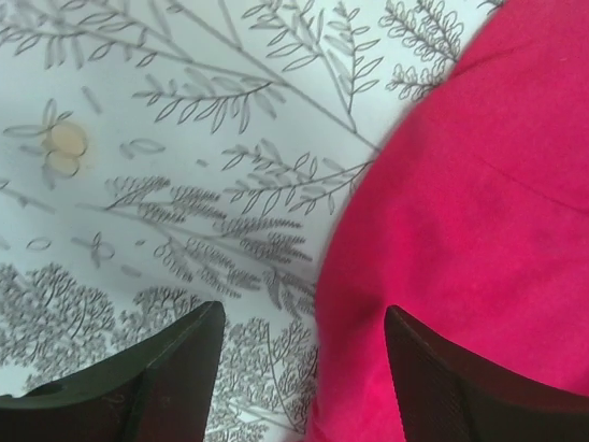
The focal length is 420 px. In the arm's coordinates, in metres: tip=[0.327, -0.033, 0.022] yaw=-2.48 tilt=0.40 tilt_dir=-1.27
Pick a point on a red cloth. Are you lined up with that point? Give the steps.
Red cloth: pixel (500, 221)
Spot straight below the gripper: (297, 299)
Gap right in the picture ≈ 0.069 m
Gap up in the picture ≈ 0.030 m
Picture right, in the arm's axes = (cos(yaw), sin(yaw)) = (cos(-2.48), sin(-2.48)) = (-0.789, -0.614)
Picture up, in the arm's axes = (-sin(yaw), cos(yaw)) = (0.614, -0.789)
Move = gap right × picture right + gap up × picture up = 0.069 × (-0.789, -0.614) + 0.030 × (0.614, -0.789) = (-0.036, -0.066) m
Goal = tip + move = (0.327, -0.033) + (-0.036, -0.066) = (0.291, -0.099) m
Length of the move = √((-0.036)² + (-0.066)²) = 0.075 m
Lined up (within 0.02 m)? 0.075 ≥ 0.02, so no
